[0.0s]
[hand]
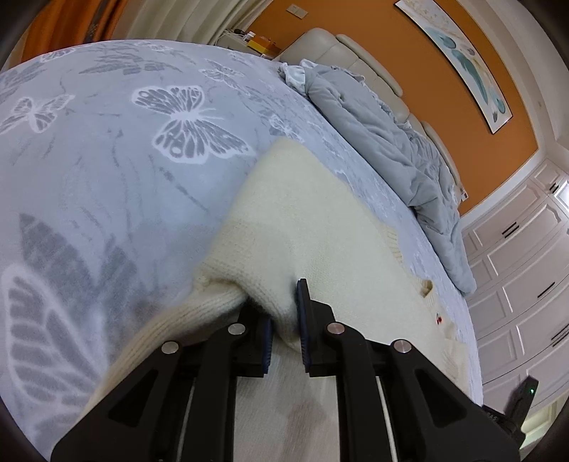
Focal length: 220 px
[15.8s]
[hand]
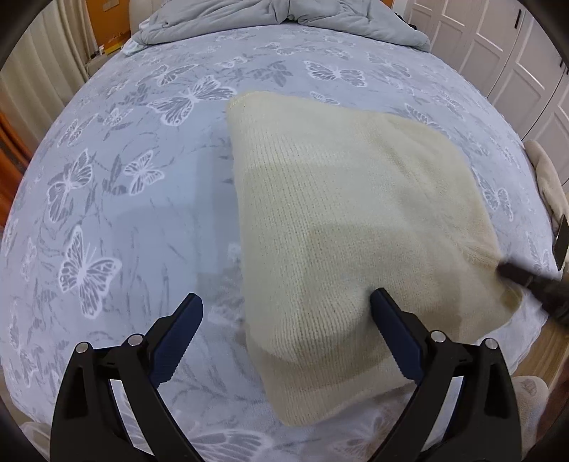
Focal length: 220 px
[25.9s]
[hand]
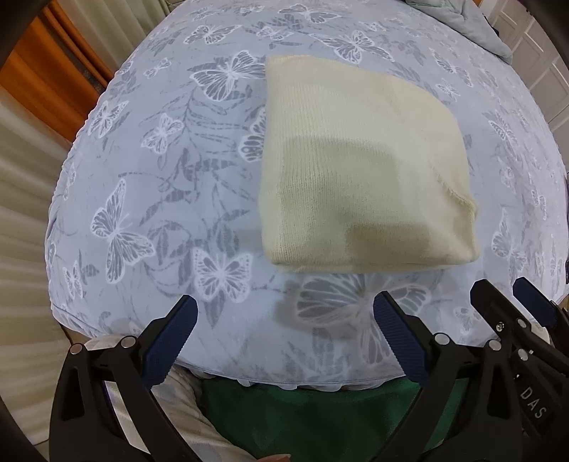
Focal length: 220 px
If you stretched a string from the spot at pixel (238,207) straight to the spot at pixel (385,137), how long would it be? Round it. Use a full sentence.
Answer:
The estimated distance from the spot at pixel (385,137) to the spot at pixel (238,207) is 16 centimetres.
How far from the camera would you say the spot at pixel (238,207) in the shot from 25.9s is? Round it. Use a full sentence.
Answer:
The range from the camera to the spot at pixel (238,207) in the shot from 25.9s is 23 centimetres.
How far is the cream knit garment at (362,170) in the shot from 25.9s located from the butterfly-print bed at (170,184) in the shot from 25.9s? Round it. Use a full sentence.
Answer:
The distance from the cream knit garment at (362,170) in the shot from 25.9s to the butterfly-print bed at (170,184) in the shot from 25.9s is 21 centimetres.
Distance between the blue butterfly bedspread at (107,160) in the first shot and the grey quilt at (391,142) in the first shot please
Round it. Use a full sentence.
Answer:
Going straight from the blue butterfly bedspread at (107,160) in the first shot to the grey quilt at (391,142) in the first shot covers 95 centimetres.
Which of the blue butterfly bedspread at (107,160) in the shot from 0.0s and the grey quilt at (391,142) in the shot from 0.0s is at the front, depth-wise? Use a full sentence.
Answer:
Between the blue butterfly bedspread at (107,160) in the shot from 0.0s and the grey quilt at (391,142) in the shot from 0.0s, the one that comes first in depth is the blue butterfly bedspread.
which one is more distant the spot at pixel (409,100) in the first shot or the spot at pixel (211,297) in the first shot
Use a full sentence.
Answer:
As for the spot at pixel (409,100) in the first shot and the spot at pixel (211,297) in the first shot, the farther away is the spot at pixel (409,100) in the first shot.
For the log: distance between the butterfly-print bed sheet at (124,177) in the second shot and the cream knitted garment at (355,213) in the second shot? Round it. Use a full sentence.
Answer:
Going straight from the butterfly-print bed sheet at (124,177) in the second shot to the cream knitted garment at (355,213) in the second shot covers 26 centimetres.
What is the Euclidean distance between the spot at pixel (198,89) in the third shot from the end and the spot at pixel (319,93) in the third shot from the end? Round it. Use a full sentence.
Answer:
The spot at pixel (198,89) in the third shot from the end and the spot at pixel (319,93) in the third shot from the end sit about 52 centimetres from each other.
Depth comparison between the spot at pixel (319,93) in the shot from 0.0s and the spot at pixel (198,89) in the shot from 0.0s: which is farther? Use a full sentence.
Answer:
Depth comparison of the spot at pixel (319,93) in the shot from 0.0s and the spot at pixel (198,89) in the shot from 0.0s: the farther is the spot at pixel (319,93) in the shot from 0.0s.
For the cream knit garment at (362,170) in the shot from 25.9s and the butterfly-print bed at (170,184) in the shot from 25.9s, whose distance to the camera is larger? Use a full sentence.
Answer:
Given the cream knit garment at (362,170) in the shot from 25.9s and the butterfly-print bed at (170,184) in the shot from 25.9s, the farther one from the lens is the butterfly-print bed.
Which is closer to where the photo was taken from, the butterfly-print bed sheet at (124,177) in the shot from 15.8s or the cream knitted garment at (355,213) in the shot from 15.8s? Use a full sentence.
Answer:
Looking at the butterfly-print bed sheet at (124,177) in the shot from 15.8s and the cream knitted garment at (355,213) in the shot from 15.8s, what sits nearer the lens is the cream knitted garment.
